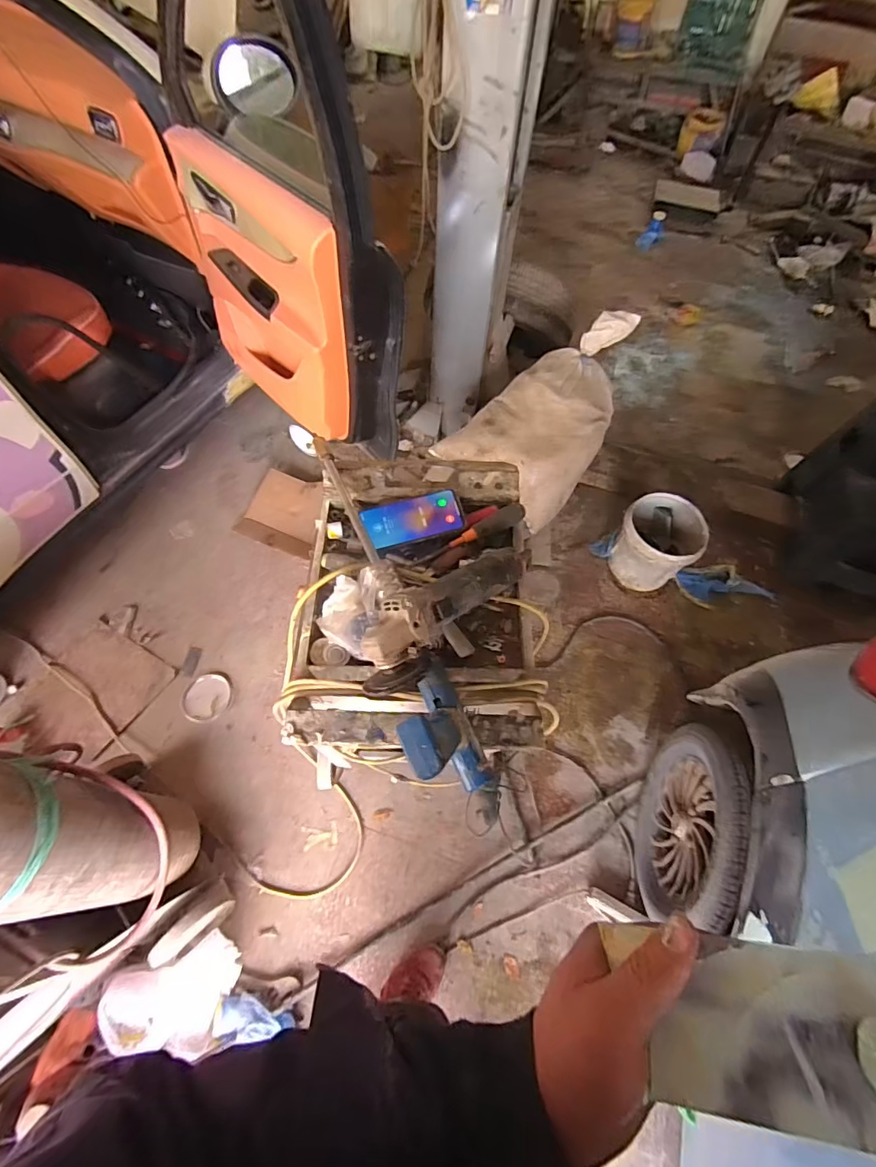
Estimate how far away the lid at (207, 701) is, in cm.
151.2
